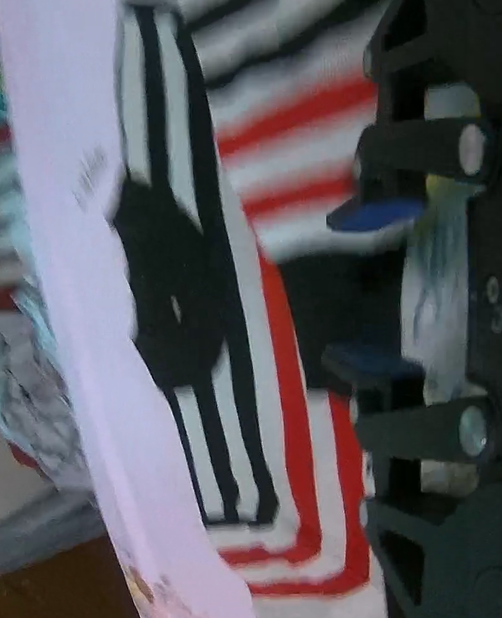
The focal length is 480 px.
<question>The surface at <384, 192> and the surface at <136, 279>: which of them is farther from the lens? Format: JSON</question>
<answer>{"answer": "surface at <136, 279>"}</answer>
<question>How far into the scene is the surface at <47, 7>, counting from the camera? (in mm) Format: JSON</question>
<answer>{"answer_mm": 330}</answer>
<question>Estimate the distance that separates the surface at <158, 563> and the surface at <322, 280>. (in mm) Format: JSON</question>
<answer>{"answer_mm": 454}</answer>
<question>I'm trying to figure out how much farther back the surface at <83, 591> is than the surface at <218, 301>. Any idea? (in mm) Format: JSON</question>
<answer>{"answer_mm": 1565}</answer>
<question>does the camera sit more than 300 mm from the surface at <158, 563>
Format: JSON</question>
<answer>{"answer": true}</answer>
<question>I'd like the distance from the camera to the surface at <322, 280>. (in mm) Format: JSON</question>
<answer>{"answer_mm": 235}</answer>
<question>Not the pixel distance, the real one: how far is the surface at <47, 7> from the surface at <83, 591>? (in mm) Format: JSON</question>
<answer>{"answer_mm": 2298}</answer>
